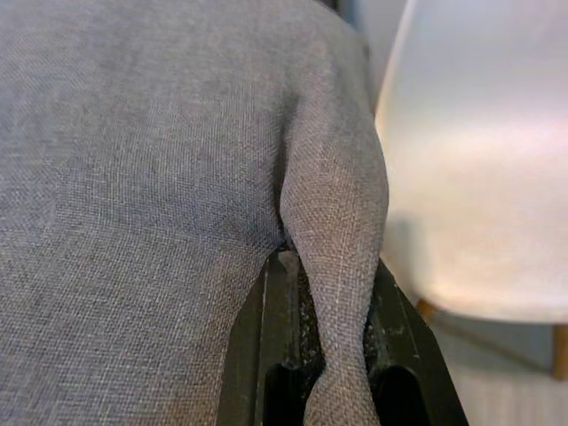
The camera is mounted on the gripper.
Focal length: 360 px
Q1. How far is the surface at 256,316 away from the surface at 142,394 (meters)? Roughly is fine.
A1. 0.03 m

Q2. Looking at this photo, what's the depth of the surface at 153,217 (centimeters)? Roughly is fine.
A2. 10 cm

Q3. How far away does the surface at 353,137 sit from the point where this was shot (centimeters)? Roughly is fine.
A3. 11 cm

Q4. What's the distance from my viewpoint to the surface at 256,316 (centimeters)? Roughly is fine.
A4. 7 cm

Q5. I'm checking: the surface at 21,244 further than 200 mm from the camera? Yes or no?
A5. No

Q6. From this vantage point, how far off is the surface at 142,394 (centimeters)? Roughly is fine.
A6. 8 cm

